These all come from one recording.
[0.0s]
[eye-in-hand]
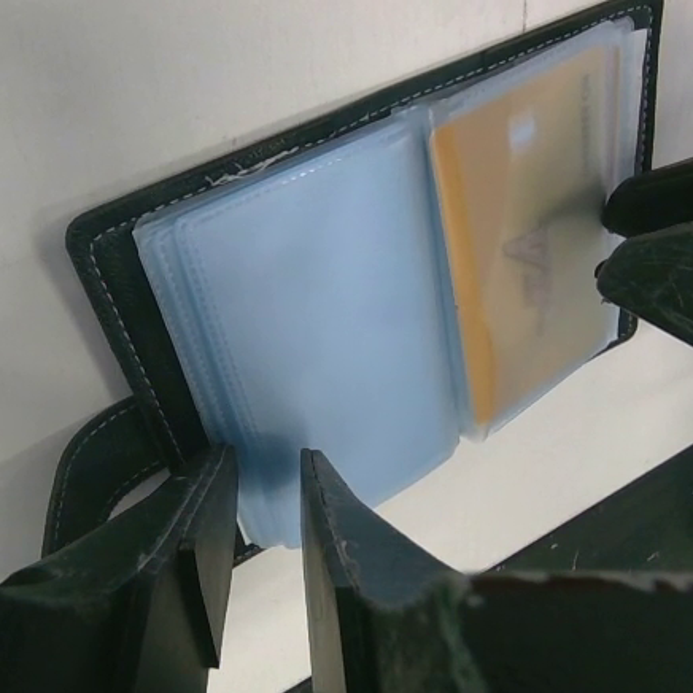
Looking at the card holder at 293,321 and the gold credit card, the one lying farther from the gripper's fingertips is the gold credit card.
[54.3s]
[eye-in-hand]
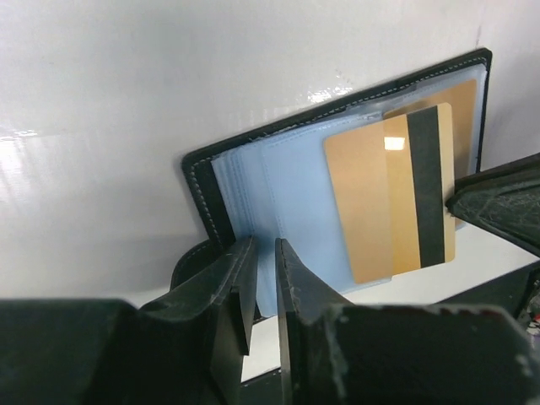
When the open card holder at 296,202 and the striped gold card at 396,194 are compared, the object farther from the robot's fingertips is the striped gold card.
